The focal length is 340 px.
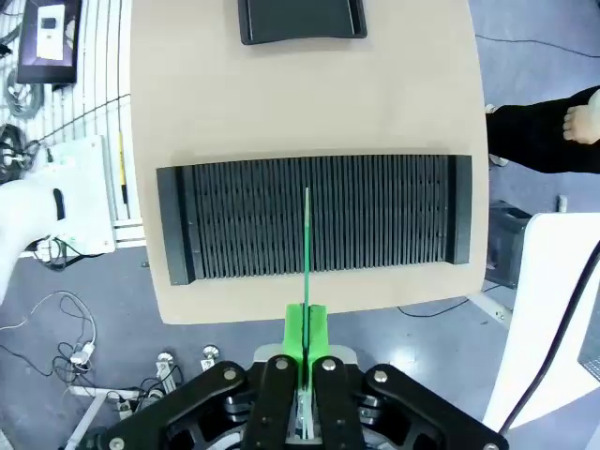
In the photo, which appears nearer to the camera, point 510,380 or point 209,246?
point 209,246

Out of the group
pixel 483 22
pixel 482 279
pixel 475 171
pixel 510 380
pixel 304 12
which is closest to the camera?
pixel 304 12

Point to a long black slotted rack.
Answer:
[315,217]

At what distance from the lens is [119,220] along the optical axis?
0.637m

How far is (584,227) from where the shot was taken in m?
0.577

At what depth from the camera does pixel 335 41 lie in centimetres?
47.0

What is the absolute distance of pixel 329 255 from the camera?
0.520 metres

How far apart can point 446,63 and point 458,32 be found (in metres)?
0.074

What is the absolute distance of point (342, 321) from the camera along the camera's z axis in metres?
1.583

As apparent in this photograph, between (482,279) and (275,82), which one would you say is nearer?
(275,82)

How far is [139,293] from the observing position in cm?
146.9

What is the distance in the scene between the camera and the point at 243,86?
477 millimetres

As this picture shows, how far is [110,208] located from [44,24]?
0.447 m

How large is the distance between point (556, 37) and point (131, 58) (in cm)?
217.5

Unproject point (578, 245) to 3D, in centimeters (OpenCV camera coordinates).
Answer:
(64.9, 2.8, 58.5)

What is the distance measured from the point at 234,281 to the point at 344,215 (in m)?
0.206

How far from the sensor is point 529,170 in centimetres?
146.1

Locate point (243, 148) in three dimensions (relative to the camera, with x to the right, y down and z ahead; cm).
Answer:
(-8.6, -12.9, 49.8)
